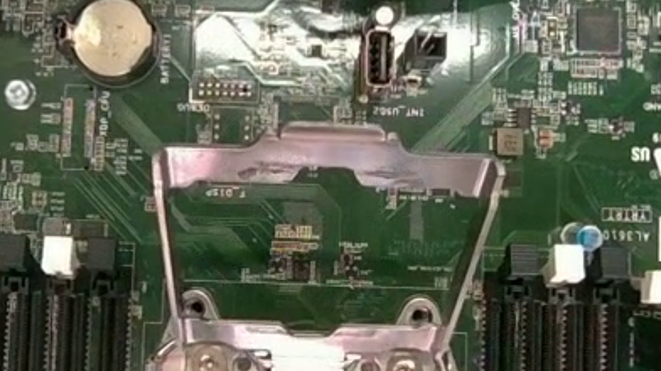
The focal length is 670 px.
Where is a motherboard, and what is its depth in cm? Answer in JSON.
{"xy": [619, 290], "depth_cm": 15.6}
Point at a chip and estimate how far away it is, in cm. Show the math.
Pixel: (597, 22)
Edges: (597, 7), (597, 53)
Size in the image = 53 - 7 = 46 px
Actual size ≈ 1.2 cm
Depth = focal length * actual size / size in the image = 670 * 1.2 / 46 = 17.5 cm
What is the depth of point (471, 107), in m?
0.17
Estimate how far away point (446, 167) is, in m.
0.17
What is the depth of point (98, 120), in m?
0.17
